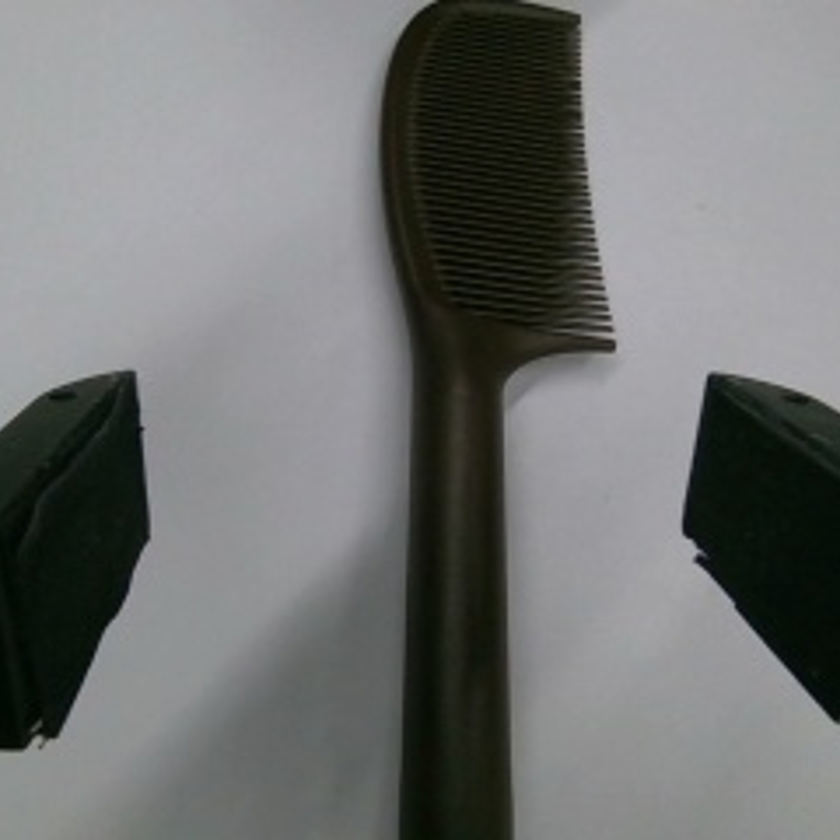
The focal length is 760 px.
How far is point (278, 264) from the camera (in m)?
0.175
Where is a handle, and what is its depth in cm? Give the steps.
Location: (456, 684)
Opposite edges: (407, 596), (505, 596)
Apparent size = 505 − 407 = 98 px
Physical size ≈ 1.8 cm
Depth = focal length × physical size / apparent size = 760 × 1.8 / 98 = 14.0 cm
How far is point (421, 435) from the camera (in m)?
0.151
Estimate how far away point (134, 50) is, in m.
0.194
